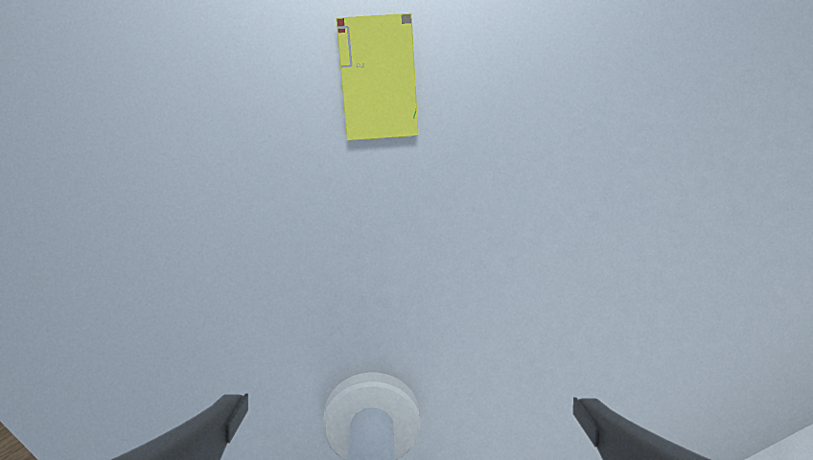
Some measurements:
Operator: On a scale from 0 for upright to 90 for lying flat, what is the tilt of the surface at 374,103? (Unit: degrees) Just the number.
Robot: 90
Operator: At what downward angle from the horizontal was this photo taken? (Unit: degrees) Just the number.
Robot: 73
